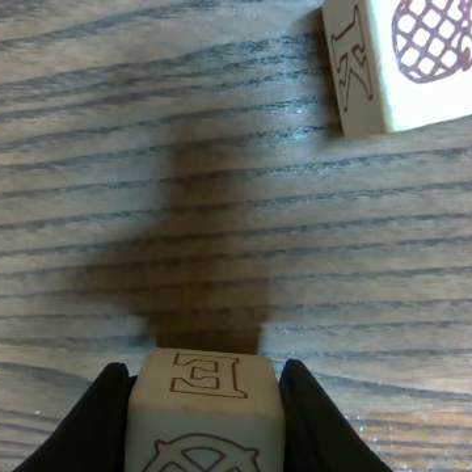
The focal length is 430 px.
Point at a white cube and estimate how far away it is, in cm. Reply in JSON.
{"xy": [205, 407], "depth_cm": 7.9}
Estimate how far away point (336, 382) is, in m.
0.115
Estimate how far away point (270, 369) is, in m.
0.094
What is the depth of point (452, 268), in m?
0.107
